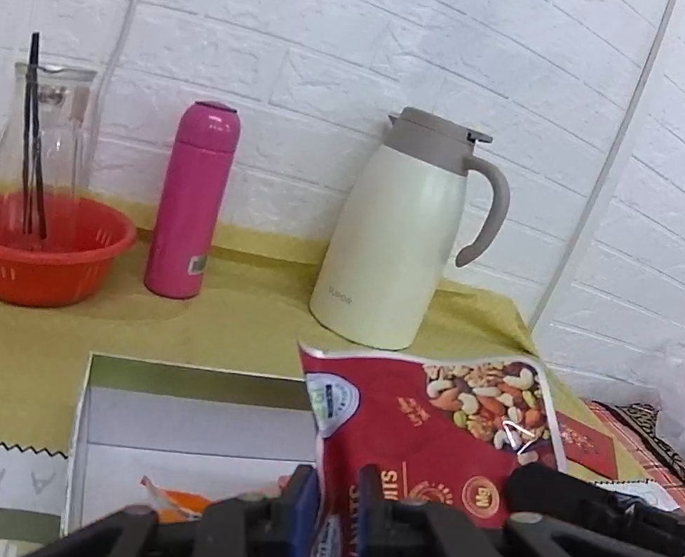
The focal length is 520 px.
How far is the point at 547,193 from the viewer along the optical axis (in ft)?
2.323

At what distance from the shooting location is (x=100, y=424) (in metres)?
0.292

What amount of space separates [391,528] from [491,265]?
67.4 centimetres

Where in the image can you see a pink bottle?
[193,202]

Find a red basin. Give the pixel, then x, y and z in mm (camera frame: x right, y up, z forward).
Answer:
[42,261], at (-244, 21, 376)

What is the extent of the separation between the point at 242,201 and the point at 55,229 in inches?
8.98

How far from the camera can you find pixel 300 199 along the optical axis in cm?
62.3

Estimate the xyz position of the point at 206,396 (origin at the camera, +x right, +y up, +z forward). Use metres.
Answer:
(-0.084, -0.070, 0.306)

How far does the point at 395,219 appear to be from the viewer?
1.781 feet

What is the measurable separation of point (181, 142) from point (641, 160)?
672mm

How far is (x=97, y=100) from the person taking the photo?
20.04 inches

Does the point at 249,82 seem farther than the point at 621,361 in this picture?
No

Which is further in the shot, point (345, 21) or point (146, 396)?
point (345, 21)

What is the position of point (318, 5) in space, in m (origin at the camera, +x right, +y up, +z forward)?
(-0.030, 0.309, 0.532)

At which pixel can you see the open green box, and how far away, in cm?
(186,416), 30.7 cm

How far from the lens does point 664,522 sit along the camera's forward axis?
165 millimetres

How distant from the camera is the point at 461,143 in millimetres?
526

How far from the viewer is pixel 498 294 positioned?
0.750m

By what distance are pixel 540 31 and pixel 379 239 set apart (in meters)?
0.367

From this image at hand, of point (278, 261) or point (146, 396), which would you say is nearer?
point (146, 396)

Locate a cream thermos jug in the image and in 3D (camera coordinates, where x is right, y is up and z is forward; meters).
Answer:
(403, 233), at (0.063, 0.047, 0.545)
